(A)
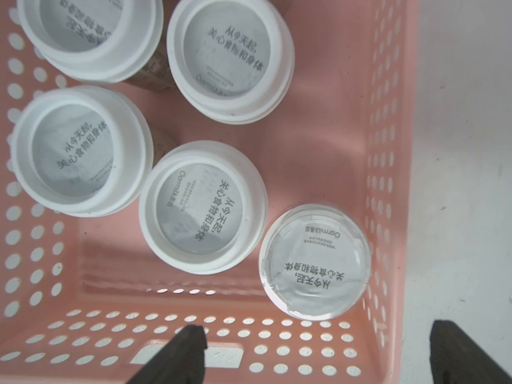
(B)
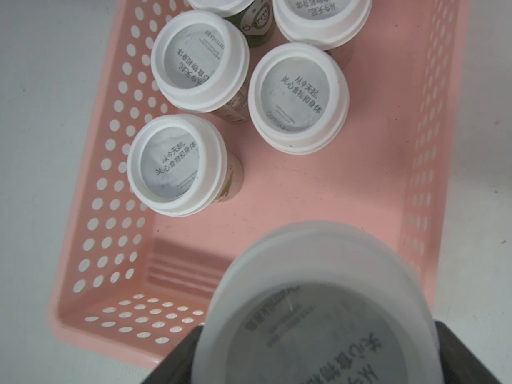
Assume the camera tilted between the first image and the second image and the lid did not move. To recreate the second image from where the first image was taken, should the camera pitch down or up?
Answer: down
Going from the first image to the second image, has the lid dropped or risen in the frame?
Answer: risen
